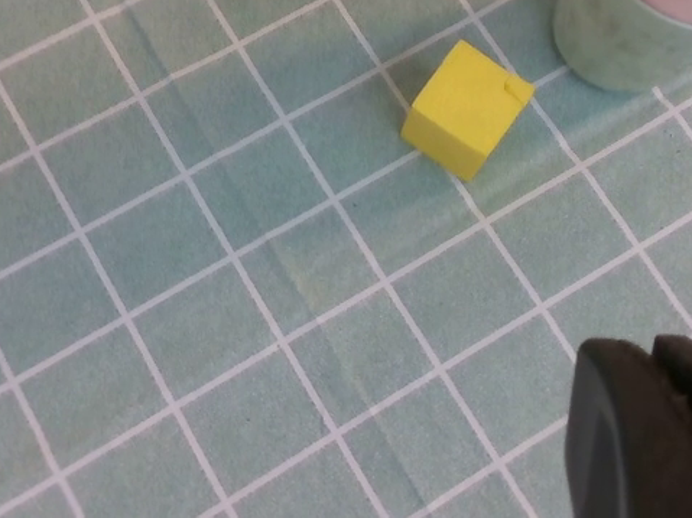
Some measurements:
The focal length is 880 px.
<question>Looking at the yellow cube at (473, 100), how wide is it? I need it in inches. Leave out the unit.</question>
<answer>1.3</answer>
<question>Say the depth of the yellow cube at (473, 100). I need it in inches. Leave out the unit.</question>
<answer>13.1</answer>
